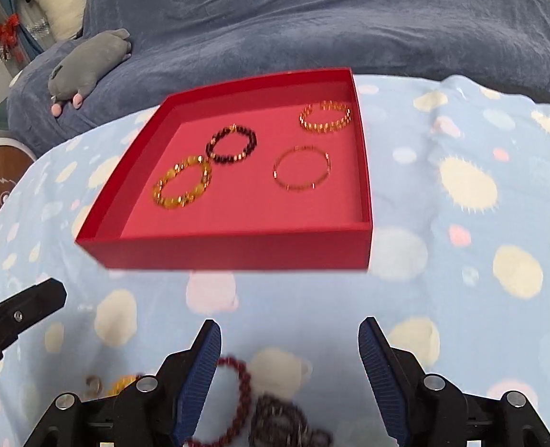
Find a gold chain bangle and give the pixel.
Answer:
[326, 116]

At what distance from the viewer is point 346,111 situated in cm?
32.4

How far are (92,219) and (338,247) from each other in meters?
0.221

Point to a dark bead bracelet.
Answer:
(232, 142)

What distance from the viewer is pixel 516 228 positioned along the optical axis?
18.8 centimetres

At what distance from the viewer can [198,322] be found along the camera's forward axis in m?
0.201

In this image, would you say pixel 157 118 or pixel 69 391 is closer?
pixel 69 391

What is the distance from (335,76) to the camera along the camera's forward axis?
31.9cm

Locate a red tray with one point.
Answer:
[239, 255]

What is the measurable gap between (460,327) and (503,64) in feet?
3.118

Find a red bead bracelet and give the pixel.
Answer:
(236, 402)

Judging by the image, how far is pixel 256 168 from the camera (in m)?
0.294

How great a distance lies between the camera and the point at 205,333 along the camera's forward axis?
0.104 meters

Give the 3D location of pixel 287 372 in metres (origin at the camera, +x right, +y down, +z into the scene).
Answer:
(0.007, 0.091, 0.166)

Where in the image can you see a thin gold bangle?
(301, 167)

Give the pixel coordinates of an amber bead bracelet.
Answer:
(183, 184)

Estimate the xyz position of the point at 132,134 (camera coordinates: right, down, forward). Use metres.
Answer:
(-0.235, -0.150, 0.435)

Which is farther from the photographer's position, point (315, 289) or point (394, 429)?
point (315, 289)

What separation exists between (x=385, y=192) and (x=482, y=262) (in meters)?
0.101

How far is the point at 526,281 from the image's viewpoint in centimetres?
15.9

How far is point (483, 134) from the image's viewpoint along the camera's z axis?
267 mm

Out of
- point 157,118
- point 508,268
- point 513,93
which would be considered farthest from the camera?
point 513,93

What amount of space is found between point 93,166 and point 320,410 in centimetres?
45.9
